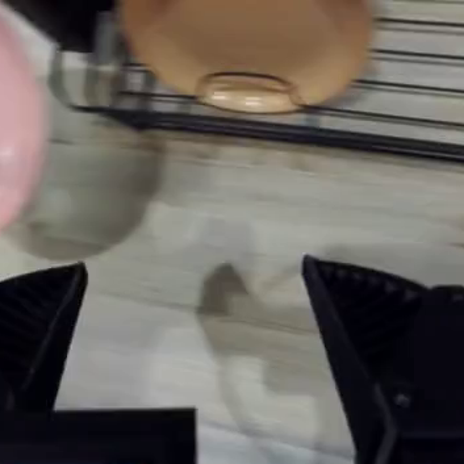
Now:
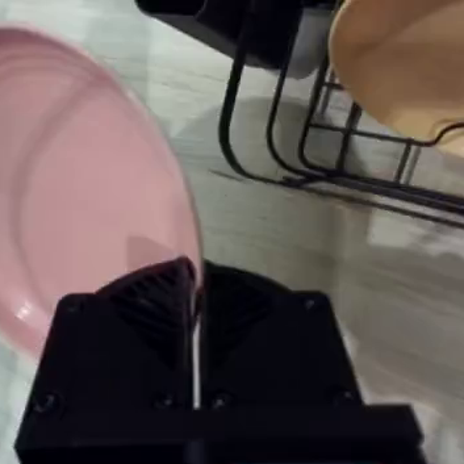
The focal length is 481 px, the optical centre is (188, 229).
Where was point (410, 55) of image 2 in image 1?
[174, 27]
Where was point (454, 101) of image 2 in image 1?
[205, 61]
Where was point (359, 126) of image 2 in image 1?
[153, 92]
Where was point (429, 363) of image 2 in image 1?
[217, 249]
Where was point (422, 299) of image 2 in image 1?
[208, 205]
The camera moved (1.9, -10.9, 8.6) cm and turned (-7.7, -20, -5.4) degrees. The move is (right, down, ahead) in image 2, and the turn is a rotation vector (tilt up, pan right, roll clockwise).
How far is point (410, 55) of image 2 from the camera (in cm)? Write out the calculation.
Match in image 1: (174, 27)
Lens distortion: small
With the camera's turn undone = (174, 27) rotated by (7.7, 20, 5.4) degrees = (379, -62)
Parallax in y = -62 - 55 = -117 px
Pixels from centre = -62 - 229 = -291 px
Depth = (focal length * move down - pixels from centre * move ahead) / parallax = (481 * (-10.9) - (-291) * 8.6) / (-117) = (-5242.9 - (-2502.6)) / (-117) = -2740.3 / (-117) = 23.4 cm
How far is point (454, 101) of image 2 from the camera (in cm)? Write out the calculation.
Match in image 1: (205, 61)
Lens distortion: small
With the camera's turn undone = (205, 61) rotated by (7.7, 20, 5.4) degrees = (412, -23)
Parallax in y = -23 - 101 = -124 px
Pixels from centre = -23 - 229 = -252 px
Depth = (focal length * move down - pixels from centre * move ahead) / parallax = (481 * (-10.9) - (-252) * 8.6) / (-124) = (-5242.9 - (-2167.2)) / (-124) = -3075.7 / (-124) = 24.8 cm
